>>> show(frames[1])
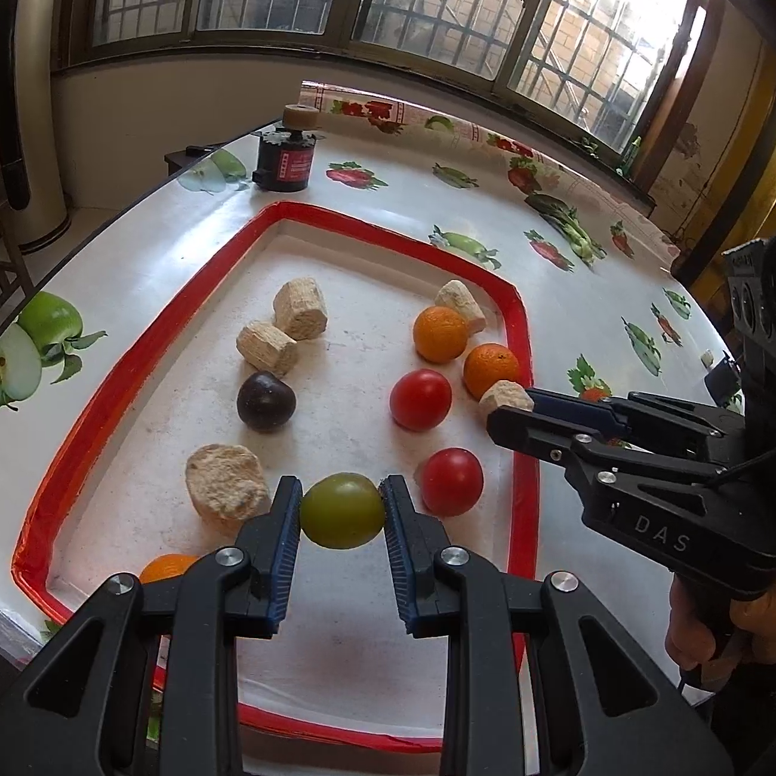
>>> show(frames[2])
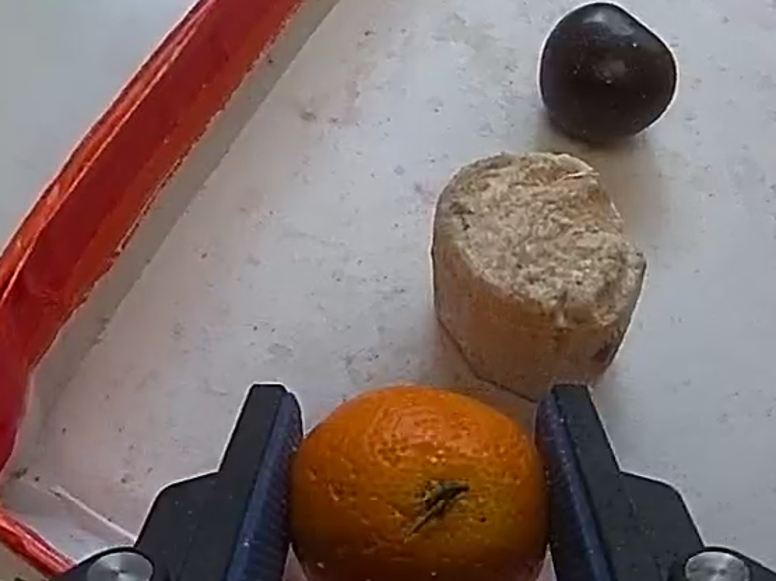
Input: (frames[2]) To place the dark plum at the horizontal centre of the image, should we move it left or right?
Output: left
